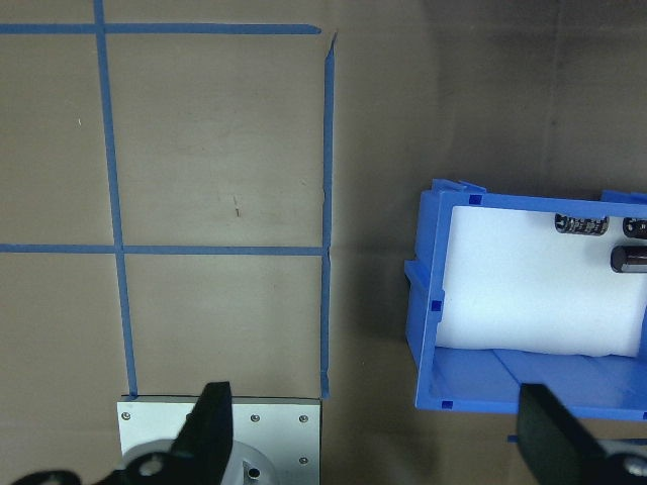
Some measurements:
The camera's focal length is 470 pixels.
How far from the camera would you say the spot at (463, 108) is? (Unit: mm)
497
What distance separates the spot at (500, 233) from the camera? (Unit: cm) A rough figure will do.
51
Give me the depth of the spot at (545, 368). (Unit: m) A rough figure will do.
0.50
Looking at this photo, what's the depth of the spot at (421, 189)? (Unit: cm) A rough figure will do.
52
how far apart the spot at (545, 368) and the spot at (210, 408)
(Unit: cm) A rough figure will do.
47
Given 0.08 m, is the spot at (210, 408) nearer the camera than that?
No.
